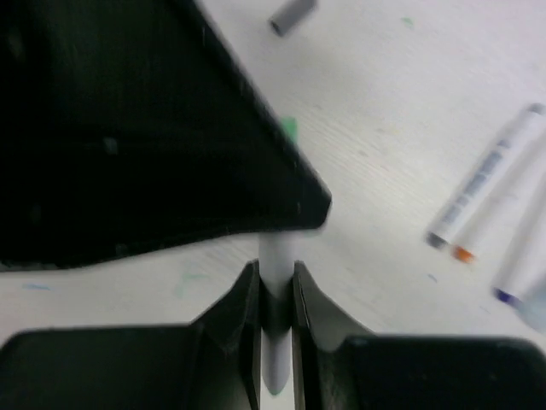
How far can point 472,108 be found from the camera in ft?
0.736

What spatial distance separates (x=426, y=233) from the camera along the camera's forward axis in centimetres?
23.1

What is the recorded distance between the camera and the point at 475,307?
239 millimetres

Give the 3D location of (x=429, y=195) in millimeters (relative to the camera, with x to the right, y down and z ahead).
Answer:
(103, -10, 230)

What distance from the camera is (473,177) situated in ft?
0.728

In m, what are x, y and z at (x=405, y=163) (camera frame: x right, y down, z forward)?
(0.086, -0.032, 0.228)

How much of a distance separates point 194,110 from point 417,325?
22.7 cm

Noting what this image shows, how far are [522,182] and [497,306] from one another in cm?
9.0

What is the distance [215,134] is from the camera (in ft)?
0.273

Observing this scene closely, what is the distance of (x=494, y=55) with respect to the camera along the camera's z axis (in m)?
0.221

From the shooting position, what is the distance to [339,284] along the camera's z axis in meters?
0.236

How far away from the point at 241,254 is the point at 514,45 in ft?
0.757

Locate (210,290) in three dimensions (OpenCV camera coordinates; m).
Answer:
(-0.049, 0.056, 0.235)

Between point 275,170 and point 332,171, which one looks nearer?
point 275,170

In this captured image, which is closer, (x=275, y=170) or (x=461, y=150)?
(x=275, y=170)

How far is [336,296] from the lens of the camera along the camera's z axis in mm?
237

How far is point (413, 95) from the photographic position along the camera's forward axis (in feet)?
0.732

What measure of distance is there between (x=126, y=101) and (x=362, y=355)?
0.220ft

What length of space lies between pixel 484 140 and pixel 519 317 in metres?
0.129

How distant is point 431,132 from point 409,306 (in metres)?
0.122
